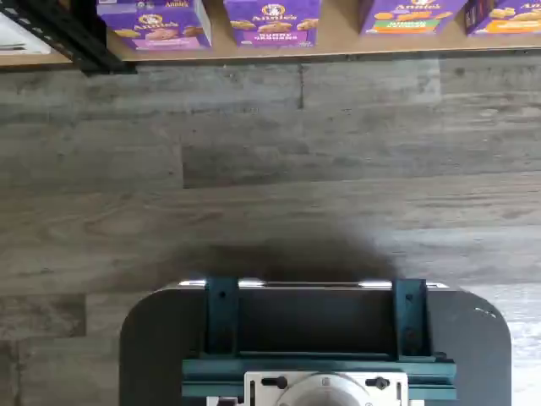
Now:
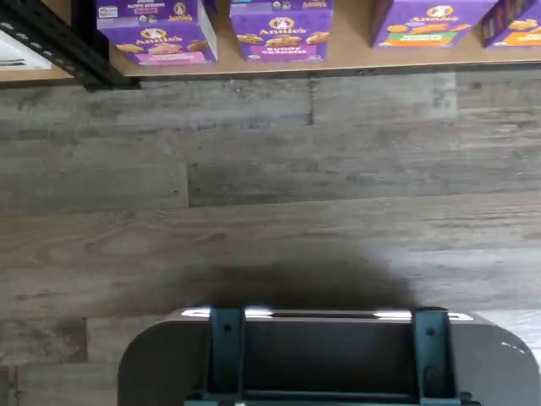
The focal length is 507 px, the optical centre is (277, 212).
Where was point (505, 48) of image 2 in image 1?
[486, 35]
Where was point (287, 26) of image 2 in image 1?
[279, 13]
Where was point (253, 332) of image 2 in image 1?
[245, 300]
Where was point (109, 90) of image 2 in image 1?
[106, 74]
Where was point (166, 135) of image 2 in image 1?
[162, 119]
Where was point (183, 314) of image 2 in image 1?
[180, 284]
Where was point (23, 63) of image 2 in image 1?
[23, 47]
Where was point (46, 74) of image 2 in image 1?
[46, 59]
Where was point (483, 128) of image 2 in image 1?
[465, 112]
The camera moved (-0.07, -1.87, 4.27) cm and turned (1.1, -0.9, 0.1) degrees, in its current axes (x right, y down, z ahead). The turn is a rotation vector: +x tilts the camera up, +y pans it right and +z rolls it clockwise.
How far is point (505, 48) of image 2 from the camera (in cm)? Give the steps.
In image 1: (486, 35)
Lens distortion: small
Without the rotation = (486, 35) rotated by (-1.1, 0.9, -0.1) degrees = (494, 44)
Disparity in x = 494 − 505 = -11 px
Pixels from centre = 494 − 277 = 217 px
Depth = (focal length × move right − pixels from centre × move ahead) / disparity = (507 × (-0.07) − 217 × 4.27) / (-11) = (-35.49 − 926.59) / (-11) = -962.08 / (-11) = 87.5 cm
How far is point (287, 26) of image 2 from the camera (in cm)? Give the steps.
In image 1: (279, 13)
Lens distortion: small
Without the rotation = (279, 13) rotated by (-1.1, 0.9, -0.1) degrees = (287, 24)
Disparity in y = 24 − 26 = -2 px, too small to triangulate
Depth ≈ 72.6 cm
